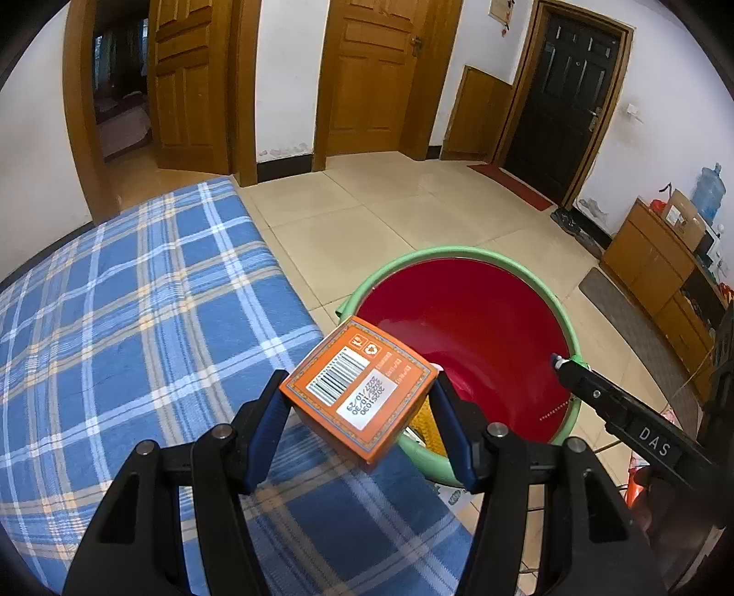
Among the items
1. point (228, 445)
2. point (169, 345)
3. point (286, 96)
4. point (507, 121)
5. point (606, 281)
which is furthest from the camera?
point (507, 121)

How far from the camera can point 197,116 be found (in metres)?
1.22

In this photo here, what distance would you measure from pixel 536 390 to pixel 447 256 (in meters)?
0.19

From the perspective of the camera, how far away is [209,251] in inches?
8.89

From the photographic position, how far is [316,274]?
1.02 m

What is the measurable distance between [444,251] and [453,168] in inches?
82.71

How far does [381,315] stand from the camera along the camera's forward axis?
0.31 metres

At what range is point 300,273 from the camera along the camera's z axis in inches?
40.14

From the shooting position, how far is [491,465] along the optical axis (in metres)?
0.06

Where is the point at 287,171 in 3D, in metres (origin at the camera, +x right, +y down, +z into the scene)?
(-0.446, -0.777, 1.491)

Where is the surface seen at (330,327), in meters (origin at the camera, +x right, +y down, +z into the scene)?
(-0.105, 0.075, 0.876)

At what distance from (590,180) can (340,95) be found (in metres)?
2.07

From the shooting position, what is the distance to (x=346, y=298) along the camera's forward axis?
3.173 feet

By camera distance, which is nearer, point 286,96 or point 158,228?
point 158,228

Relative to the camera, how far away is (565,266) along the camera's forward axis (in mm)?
1360

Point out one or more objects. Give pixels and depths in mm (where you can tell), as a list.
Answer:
- low cabinet (652, 262)
- blue plaid table (137, 321): 169 mm
- orange carton (363, 394): 94 mm

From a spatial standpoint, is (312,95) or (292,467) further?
(312,95)

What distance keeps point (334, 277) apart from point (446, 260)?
746 mm
